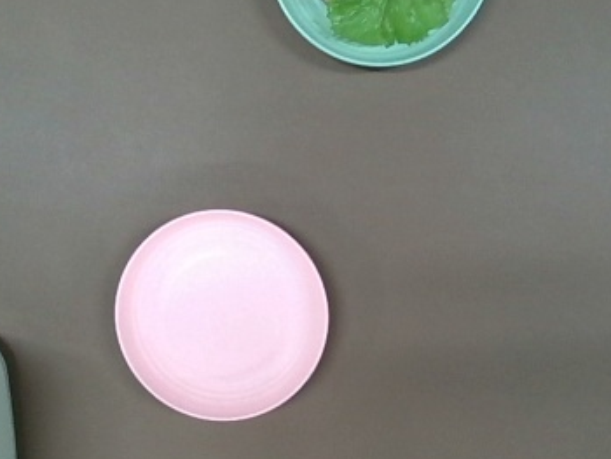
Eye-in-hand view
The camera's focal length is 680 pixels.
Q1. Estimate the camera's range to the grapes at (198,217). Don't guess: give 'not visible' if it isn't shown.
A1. not visible

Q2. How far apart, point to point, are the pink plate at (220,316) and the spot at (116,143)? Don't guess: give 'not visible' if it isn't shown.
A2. 191 mm

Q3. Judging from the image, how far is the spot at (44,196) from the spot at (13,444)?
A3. 244 mm

